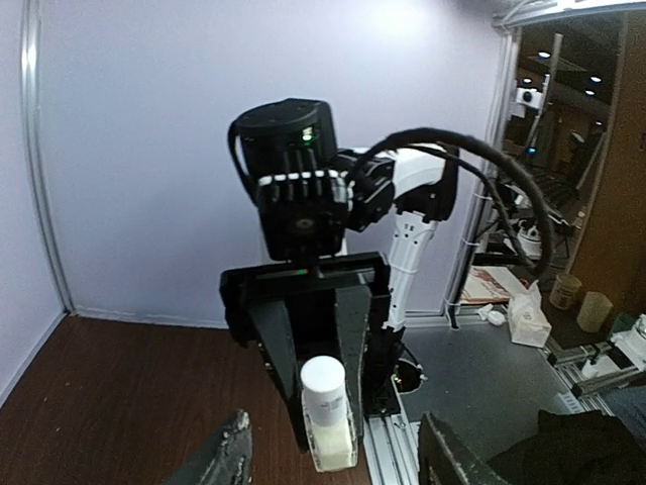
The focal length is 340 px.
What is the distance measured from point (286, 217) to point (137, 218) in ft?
2.177

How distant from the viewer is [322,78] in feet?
1.896

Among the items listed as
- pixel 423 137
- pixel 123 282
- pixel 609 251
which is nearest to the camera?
pixel 423 137

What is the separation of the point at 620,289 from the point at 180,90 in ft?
9.480

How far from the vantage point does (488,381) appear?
25.19 inches

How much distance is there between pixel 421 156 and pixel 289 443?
1.568 feet

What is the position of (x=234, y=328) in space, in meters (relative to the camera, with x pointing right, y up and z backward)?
(-0.059, -0.046, -0.198)

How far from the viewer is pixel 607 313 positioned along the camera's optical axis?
6.519ft

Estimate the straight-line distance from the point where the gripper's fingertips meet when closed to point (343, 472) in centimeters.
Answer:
45.7

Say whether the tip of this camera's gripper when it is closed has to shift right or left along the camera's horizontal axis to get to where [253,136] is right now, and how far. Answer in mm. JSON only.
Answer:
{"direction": "left", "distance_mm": 50}

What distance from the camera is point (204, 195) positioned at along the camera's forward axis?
65.0 centimetres

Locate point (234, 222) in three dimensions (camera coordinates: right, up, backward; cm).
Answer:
(-20.1, 6.1, -67.9)

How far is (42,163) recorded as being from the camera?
56.6 cm

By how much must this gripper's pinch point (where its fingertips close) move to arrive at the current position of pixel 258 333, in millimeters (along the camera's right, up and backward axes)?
(-38, 12, -74)

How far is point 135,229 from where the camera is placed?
66.1 cm

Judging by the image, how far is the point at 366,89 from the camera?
595mm

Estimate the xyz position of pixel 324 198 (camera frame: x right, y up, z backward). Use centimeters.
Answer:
(-0.3, 2.0, -12.4)

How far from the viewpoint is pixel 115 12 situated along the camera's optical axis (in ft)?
1.522

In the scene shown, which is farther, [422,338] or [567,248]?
[567,248]

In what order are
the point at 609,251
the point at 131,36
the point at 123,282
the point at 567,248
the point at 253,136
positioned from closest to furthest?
1. the point at 253,136
2. the point at 131,36
3. the point at 123,282
4. the point at 609,251
5. the point at 567,248

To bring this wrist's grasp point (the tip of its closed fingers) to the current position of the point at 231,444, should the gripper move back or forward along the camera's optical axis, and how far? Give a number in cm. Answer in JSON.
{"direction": "back", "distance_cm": 2.0}

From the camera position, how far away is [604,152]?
2.070 metres

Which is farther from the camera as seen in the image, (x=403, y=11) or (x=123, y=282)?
(x=123, y=282)

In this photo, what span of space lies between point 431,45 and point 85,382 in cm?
95.0

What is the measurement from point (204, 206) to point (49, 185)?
0.405m

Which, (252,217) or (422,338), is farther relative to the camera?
(422,338)

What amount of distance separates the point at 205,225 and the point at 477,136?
0.608 meters
